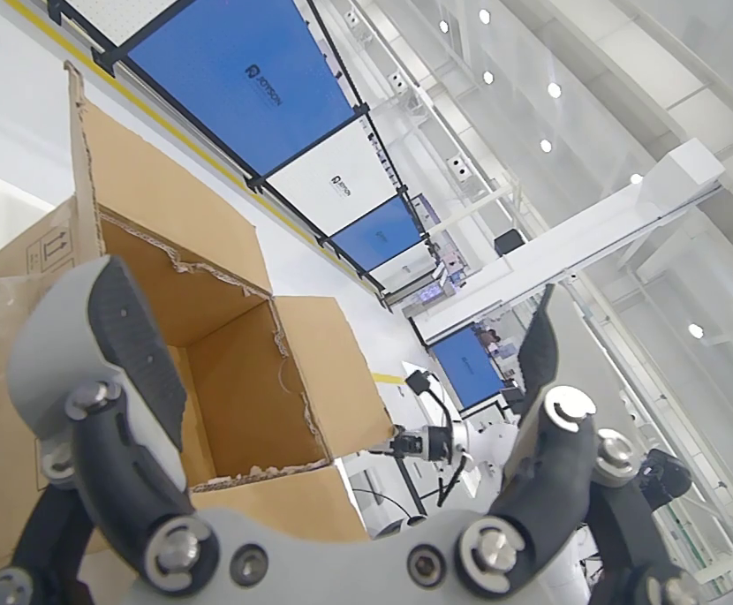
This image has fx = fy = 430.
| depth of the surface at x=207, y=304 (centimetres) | 52.5 |
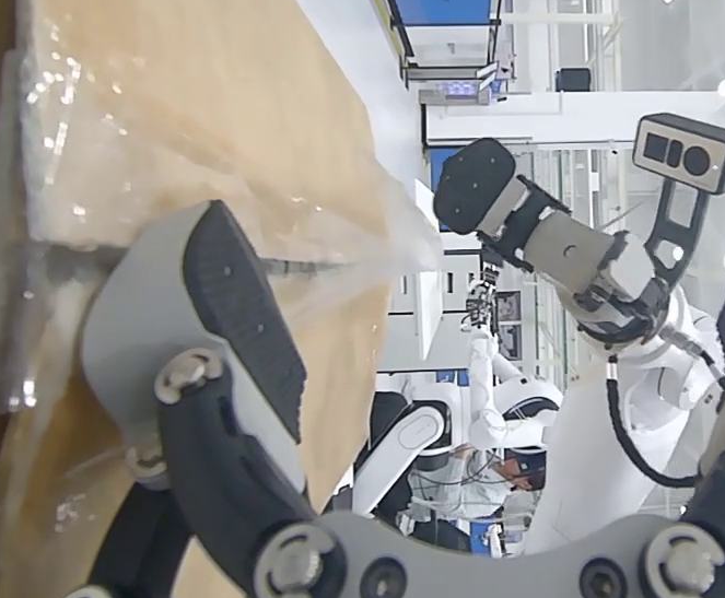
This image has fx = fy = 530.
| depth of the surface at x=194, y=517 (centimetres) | 7.9 |
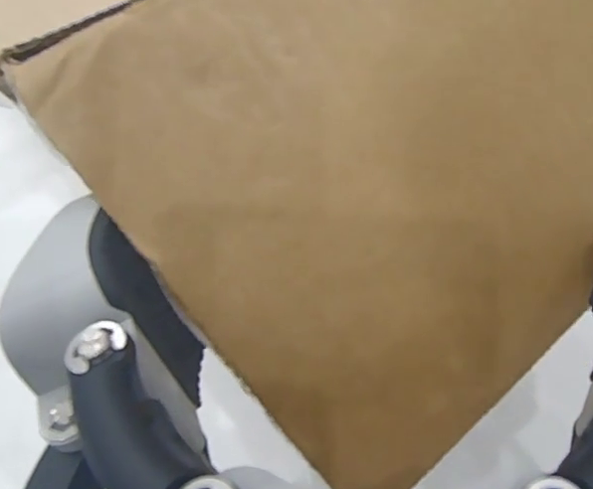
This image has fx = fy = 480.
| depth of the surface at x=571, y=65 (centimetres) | 11.6 |
